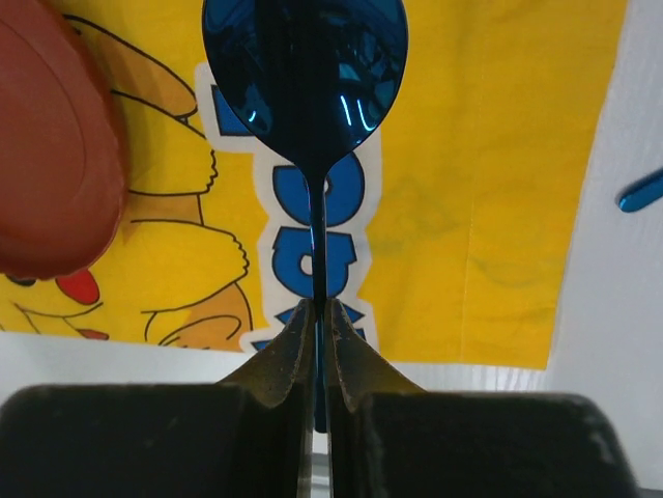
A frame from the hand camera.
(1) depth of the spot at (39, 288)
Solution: Approx. 0.270 m
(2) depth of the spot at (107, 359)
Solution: Approx. 0.297 m
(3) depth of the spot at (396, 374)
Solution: Approx. 0.085 m
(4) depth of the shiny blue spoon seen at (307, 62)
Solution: Approx. 0.106 m
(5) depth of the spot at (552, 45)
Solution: Approx. 0.149 m
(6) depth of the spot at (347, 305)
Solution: Approx. 0.229 m
